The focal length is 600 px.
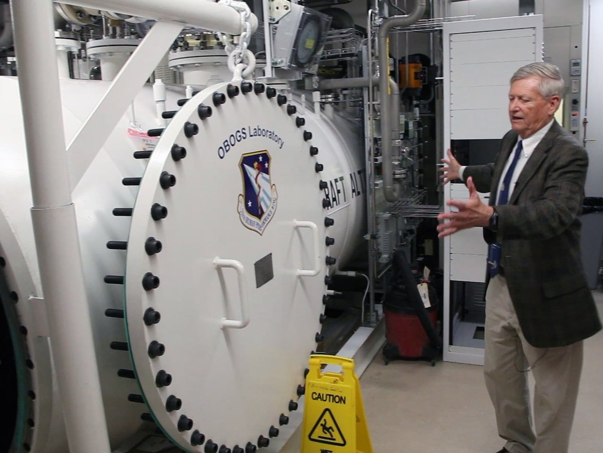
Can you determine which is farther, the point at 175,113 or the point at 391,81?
the point at 391,81

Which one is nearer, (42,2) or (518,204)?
(42,2)

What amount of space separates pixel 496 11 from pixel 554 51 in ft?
2.07

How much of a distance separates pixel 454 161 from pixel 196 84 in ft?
3.87

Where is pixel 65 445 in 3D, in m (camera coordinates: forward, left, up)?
(1.48, 0.59, -0.55)

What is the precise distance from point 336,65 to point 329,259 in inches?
94.1

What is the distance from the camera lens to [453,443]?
2710 millimetres

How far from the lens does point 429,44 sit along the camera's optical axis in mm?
4982

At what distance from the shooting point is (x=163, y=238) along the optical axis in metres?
1.42

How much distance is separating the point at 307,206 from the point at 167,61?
871mm

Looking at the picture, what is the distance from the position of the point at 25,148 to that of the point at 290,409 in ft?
4.29

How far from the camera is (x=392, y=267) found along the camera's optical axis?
386 cm

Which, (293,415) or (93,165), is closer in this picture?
(93,165)

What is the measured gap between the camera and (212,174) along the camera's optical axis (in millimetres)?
1621

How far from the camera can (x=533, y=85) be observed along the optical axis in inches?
82.0

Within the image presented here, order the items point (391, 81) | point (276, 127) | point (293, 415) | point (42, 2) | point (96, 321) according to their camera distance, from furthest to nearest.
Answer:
point (391, 81)
point (293, 415)
point (276, 127)
point (96, 321)
point (42, 2)

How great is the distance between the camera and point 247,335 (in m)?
1.83

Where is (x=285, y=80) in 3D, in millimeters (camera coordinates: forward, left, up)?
(3134, 82, 767)

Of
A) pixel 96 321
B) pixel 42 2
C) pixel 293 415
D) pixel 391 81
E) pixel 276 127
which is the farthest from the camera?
pixel 391 81

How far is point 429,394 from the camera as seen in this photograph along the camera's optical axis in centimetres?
320

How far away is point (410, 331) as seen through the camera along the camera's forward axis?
3539 mm

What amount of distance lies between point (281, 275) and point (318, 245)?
201 millimetres

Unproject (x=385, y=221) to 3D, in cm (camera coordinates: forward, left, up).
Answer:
(368, -51, 3)
